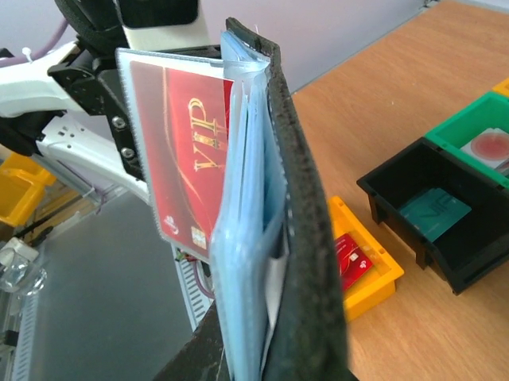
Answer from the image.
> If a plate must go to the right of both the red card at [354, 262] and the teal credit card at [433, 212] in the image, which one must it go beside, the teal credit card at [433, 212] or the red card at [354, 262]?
the teal credit card
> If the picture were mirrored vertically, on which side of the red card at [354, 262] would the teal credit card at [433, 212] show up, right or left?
right
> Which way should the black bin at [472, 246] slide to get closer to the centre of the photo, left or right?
left
